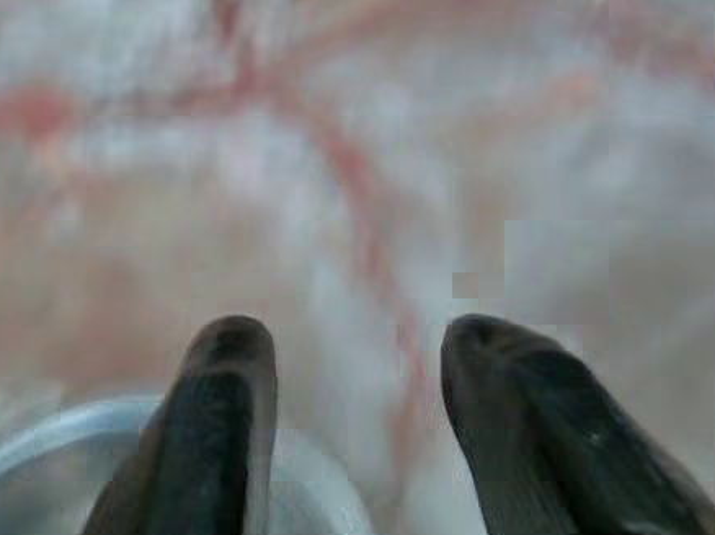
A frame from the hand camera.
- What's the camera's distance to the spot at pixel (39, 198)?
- In camera coordinates, the spot at pixel (39, 198) has a depth of 29.7 cm.
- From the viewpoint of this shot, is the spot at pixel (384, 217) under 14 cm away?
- no
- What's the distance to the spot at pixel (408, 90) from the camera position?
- The spot at pixel (408, 90) lies at roughly 34.0 cm from the camera.
